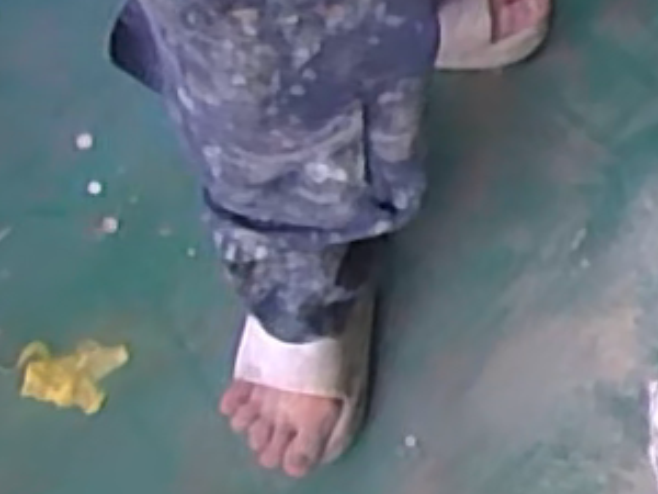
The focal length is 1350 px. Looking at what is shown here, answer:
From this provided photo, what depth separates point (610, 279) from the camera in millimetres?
1231

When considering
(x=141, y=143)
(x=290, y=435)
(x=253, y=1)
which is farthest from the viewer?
(x=141, y=143)

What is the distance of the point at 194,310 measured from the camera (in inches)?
48.87

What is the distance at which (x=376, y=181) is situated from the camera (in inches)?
31.68

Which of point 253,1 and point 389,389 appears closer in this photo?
point 253,1

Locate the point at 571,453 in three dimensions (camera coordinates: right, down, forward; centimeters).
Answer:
(21.5, 18.3, 118.8)

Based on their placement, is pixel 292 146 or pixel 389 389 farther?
pixel 389 389

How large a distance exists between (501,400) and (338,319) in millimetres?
175

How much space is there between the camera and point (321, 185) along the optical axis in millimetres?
798

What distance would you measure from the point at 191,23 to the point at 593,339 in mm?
704

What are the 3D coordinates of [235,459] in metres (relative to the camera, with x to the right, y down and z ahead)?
(-0.083, 0.189, 1.195)

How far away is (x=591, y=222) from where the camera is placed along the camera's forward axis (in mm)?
1246

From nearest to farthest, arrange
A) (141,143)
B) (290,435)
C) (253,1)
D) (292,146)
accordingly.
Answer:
(253,1) < (292,146) < (290,435) < (141,143)

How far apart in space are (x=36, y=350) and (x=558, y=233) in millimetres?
487

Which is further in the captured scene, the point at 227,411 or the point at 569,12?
the point at 569,12

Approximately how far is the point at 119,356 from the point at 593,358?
0.430 m

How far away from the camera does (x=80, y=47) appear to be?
1291 mm

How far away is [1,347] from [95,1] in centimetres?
34.5

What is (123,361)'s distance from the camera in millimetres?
1230

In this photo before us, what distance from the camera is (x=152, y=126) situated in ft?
4.259

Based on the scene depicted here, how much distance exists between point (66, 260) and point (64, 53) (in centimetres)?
20.0

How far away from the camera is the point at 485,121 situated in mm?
1257

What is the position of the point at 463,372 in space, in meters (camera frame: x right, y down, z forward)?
(0.121, 0.112, 1.202)
